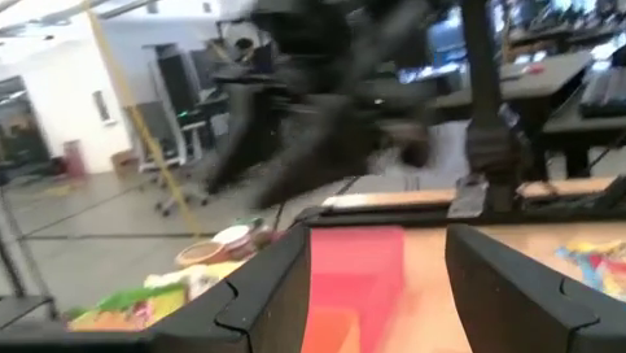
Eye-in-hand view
<question>Tell me how far it is between the spot at (220, 165) and the spot at (266, 203).
(a) 0.05 metres (b) 0.03 metres</question>
<answer>(a)</answer>
<question>In three-dimensional space, how far apart are the spot at (22, 95) and the spot at (106, 171)?
(a) 2.54 metres (b) 1.27 metres</question>
<answer>(b)</answer>
<question>does the spot at (115, 168) sit further than 9 metres away from the lens
(a) Yes (b) No</question>
<answer>(b)</answer>
<question>Taking depth into account, what's the distance between the spot at (14, 296) and the spot at (115, 168)?
(a) 6.52 metres (b) 2.82 metres (c) 4.29 metres</question>
<answer>(b)</answer>
<question>Does the spot at (106, 171) lie farther from the camera than the spot at (220, 165)?
(a) Yes (b) No</question>
<answer>(a)</answer>
<question>Which is farther from the spot the photo was taken from, the spot at (14, 296) or the spot at (22, 95)?
(a) the spot at (22, 95) (b) the spot at (14, 296)</question>
<answer>(a)</answer>
